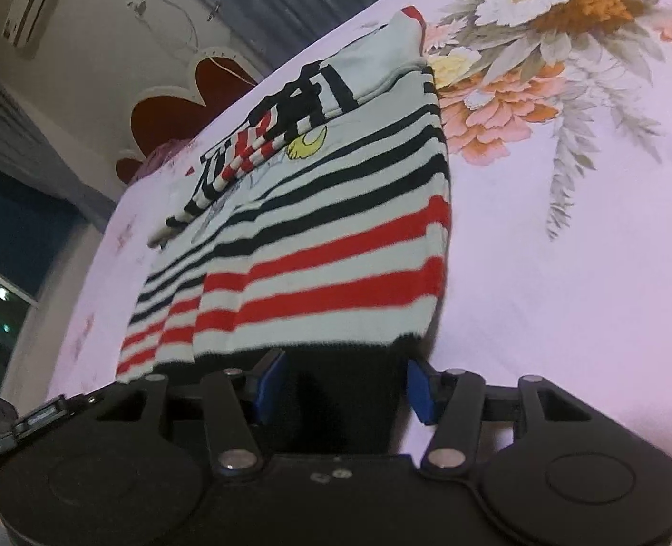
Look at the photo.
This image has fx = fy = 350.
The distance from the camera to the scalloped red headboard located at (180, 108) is 1.826 meters.
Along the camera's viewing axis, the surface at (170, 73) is 1.668 meters out.
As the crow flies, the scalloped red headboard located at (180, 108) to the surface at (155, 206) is 1.508 meters.
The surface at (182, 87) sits 1.723 meters from the camera.
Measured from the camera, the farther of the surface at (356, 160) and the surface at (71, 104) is the surface at (71, 104).
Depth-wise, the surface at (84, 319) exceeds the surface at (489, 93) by 0.483 meters.
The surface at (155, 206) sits 0.699 meters from the camera.
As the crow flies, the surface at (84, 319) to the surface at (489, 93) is 0.901 meters.
